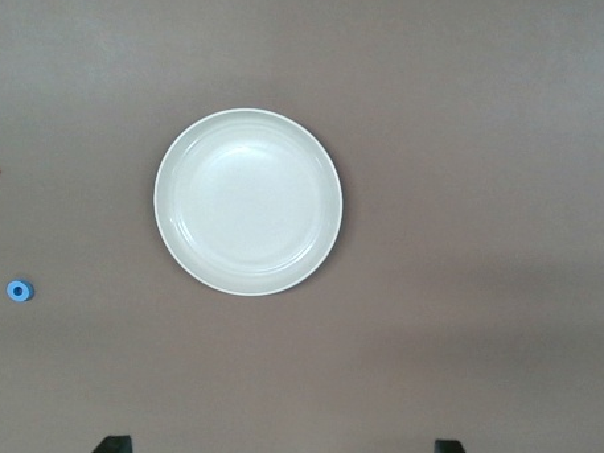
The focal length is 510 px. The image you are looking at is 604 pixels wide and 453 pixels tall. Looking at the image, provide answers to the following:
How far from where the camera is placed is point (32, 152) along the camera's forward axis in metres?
0.57

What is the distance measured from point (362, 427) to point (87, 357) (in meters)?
0.34

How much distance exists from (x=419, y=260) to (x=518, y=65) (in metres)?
0.23

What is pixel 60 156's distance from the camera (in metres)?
0.57

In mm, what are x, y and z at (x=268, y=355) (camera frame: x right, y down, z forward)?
(-39, 155, 602)

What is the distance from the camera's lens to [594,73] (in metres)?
0.53

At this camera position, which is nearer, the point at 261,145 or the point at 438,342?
the point at 261,145

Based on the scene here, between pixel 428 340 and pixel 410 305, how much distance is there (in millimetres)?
49

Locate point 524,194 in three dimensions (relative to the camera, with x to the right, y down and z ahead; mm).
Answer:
(245, -35, 558)

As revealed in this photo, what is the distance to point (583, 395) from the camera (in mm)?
595

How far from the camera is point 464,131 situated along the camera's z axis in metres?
0.55

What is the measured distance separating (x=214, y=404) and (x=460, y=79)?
467 mm

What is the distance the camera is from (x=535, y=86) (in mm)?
538

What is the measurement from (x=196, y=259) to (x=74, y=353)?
0.20 meters

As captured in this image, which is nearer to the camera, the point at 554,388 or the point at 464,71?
the point at 464,71

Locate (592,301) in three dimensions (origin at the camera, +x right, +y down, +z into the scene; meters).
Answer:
(0.339, 0.088, 0.575)

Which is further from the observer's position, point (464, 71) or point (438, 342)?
point (438, 342)

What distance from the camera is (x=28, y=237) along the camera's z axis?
0.59 m

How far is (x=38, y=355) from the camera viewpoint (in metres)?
0.61

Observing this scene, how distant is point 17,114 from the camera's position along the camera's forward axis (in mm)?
565

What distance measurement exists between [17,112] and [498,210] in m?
0.53
